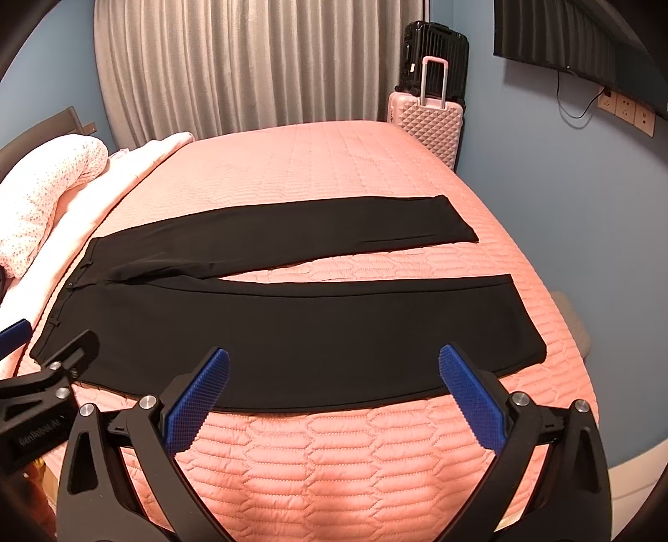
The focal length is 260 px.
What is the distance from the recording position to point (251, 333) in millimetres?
355

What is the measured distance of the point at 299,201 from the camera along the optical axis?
0.589 metres

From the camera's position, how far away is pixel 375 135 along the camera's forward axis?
1.036m

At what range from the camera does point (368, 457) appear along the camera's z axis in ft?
0.792

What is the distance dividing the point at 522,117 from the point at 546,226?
1.730ft

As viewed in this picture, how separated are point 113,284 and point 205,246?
0.813ft

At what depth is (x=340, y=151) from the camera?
0.866 meters

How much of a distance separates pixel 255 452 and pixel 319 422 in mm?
89

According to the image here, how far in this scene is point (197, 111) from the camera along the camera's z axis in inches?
53.84

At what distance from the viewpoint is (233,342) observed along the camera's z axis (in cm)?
34.3

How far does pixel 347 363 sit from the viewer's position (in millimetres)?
322

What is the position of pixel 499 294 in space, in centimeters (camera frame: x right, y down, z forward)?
(28.8, 3.4, 38.8)

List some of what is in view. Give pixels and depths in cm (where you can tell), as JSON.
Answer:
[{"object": "pink ridged suitcase", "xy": [426, 121], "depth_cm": 126.8}, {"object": "grey pleated curtain", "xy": [242, 62]}]

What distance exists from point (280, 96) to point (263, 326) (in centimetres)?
167.3

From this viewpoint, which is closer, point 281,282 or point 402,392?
point 402,392

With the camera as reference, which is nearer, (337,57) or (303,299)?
(303,299)

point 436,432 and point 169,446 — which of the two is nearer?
point 169,446

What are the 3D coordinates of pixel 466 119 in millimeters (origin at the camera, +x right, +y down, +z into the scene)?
(814, -972, 1224)
